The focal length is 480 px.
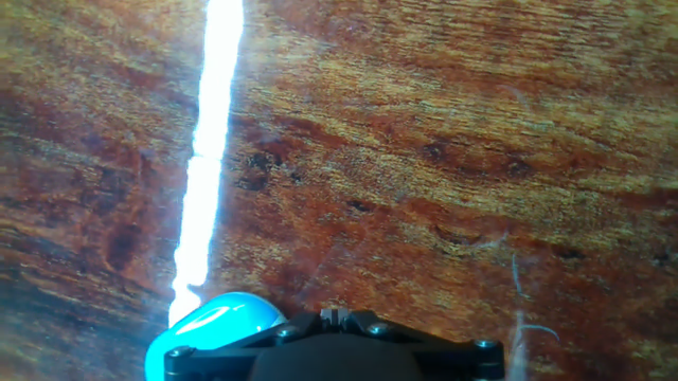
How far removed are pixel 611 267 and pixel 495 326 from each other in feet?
0.30

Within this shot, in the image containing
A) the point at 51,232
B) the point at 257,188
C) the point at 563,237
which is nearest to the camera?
the point at 563,237

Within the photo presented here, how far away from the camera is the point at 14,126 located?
1.471 feet

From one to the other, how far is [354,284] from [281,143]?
12.8cm

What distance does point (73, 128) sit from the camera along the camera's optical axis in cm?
43.0

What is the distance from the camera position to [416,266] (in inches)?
14.52

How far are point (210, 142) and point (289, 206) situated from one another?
8.5 cm

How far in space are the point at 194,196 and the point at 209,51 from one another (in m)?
0.12

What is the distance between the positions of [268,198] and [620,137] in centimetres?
25.7

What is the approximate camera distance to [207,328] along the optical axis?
40.7 centimetres

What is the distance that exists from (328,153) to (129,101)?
7.10 inches

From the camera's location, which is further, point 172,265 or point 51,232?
point 51,232

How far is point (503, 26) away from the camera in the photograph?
1.038 ft

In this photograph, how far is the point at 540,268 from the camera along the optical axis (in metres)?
0.34

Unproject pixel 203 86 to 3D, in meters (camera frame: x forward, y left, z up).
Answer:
(0.386, 0.111, 0.080)

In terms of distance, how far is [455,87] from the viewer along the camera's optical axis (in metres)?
0.33

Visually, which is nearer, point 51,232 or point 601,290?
point 601,290

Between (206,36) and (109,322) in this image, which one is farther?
(109,322)

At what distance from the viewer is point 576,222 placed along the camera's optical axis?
33.0 centimetres

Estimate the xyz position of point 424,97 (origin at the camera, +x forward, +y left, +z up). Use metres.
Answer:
(0.340, -0.058, 0.063)

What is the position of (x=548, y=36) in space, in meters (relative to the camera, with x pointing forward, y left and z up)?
(0.311, -0.133, 0.097)

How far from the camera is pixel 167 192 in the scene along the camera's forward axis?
41.7 centimetres

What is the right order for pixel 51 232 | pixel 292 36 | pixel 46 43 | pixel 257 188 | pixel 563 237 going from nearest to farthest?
pixel 563 237 < pixel 292 36 < pixel 257 188 < pixel 46 43 < pixel 51 232
